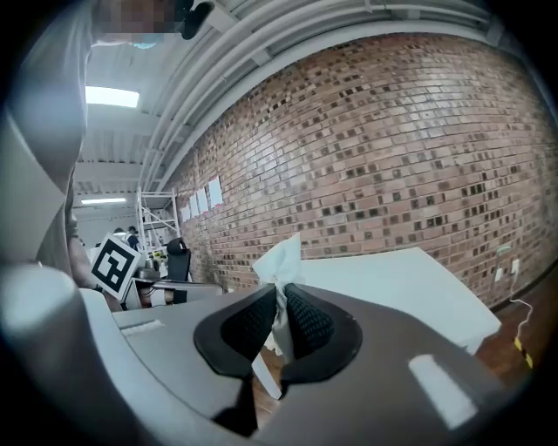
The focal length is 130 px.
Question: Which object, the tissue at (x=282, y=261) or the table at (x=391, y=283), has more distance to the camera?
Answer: The table.

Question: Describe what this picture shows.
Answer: A black gripper holds a crumpled white tissue-like piece near a pale tabletop, in a room with a brick wall and pipes along the ceiling.

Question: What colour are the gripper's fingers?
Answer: The gripper's fingers are black.

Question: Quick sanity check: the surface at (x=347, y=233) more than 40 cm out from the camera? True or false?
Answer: True.

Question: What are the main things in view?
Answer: Gripper, white tissue, tabletops, brick wall, black-and-white marker, ceiling pipes

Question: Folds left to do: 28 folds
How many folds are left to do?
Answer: 28 folds

